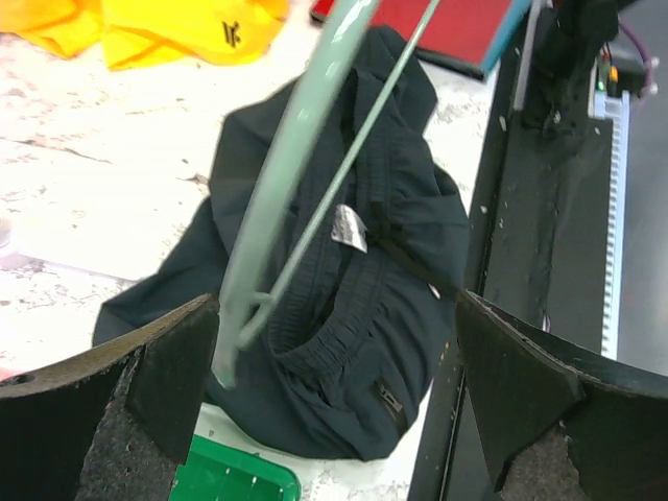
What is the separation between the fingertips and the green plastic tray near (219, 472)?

29.3 centimetres

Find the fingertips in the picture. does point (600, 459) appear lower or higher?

lower

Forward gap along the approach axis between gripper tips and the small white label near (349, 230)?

18.5 centimetres

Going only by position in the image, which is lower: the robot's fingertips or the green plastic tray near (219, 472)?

the green plastic tray near (219, 472)

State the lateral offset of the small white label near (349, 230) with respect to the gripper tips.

1.1 centimetres right

